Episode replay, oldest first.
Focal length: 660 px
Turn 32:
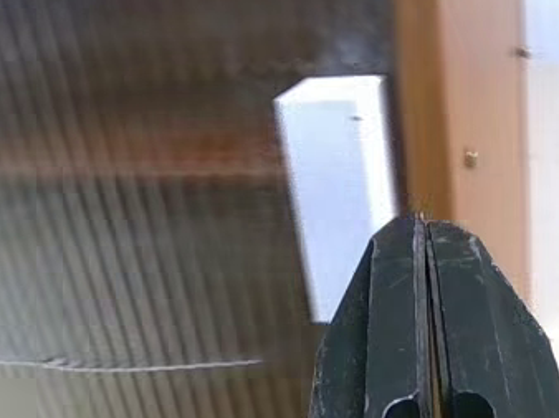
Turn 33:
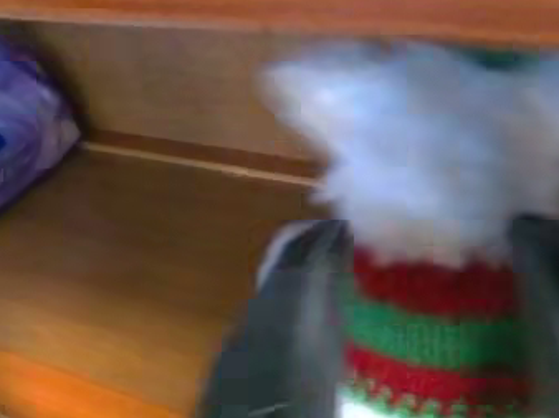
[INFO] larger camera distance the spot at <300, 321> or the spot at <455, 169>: spot at <455, 169>
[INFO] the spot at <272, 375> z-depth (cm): 7.8
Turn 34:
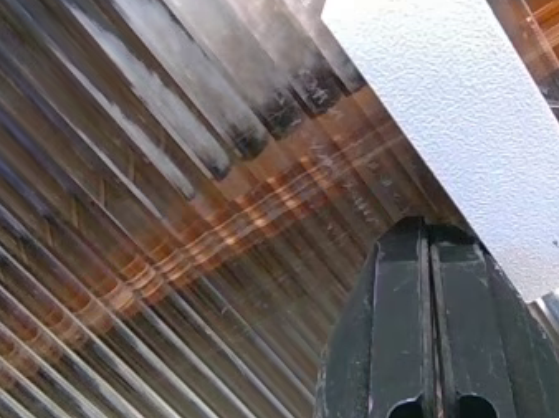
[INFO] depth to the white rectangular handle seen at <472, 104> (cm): 9.1
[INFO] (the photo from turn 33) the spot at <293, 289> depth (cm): 9.1
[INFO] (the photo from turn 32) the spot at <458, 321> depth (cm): 7.5
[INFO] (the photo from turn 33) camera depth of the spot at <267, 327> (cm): 8.6
